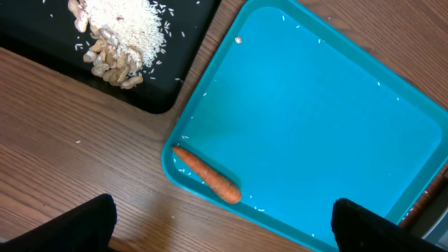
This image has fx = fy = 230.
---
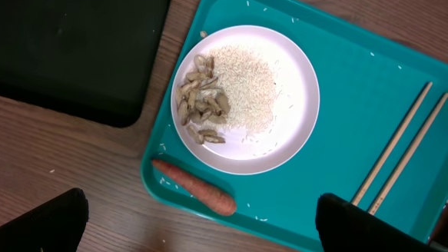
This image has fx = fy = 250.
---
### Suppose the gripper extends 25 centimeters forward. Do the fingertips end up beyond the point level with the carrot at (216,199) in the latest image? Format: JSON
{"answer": true}

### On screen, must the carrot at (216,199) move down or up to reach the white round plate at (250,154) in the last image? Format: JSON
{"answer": "up"}

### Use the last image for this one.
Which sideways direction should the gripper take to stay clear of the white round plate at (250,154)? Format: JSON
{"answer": "left"}

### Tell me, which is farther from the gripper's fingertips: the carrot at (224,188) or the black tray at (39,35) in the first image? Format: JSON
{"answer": "black tray"}

